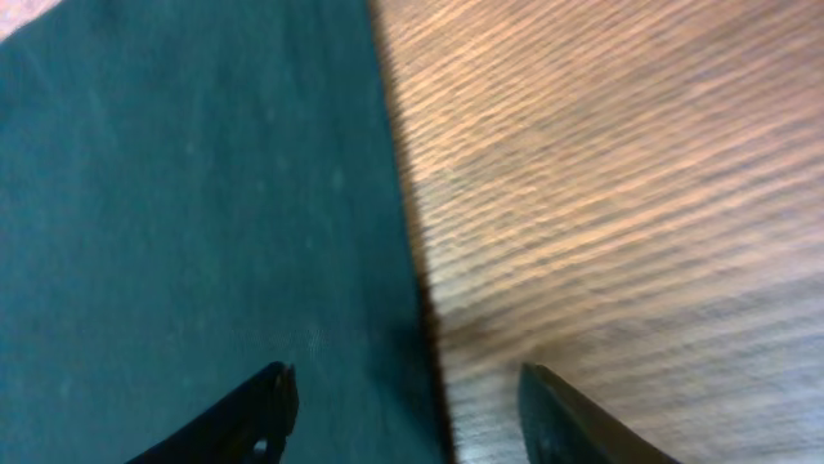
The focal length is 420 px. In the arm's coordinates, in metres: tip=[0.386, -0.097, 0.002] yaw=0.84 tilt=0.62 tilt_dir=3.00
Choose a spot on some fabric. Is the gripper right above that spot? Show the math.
Fabric: at (204, 251)
Going straight down, the gripper lands at: (428, 369)
Offset right in the image ~ -0.090 m
Offset up in the image ~ 0.031 m
Image right, in the arm's axes = (cos(yaw), sin(yaw)) = (cos(0.84), sin(0.84)) = (0.667, 0.745)
Image up, in the arm's axes = (-sin(yaw), cos(yaw)) = (-0.745, 0.667)
Move = offset right * image right + offset up * image up = -0.090 * (0.667, 0.745) + 0.031 * (-0.745, 0.667) = (-0.083, -0.046) m
Target = tip + move = (0.386, -0.097) + (-0.083, -0.046) = (0.303, -0.143) m
Length of the move = sqrt((-0.083)**2 + (-0.046)**2) = 0.095 m
Lined up (within 0.02 m)? 0.095 >= 0.02, so no
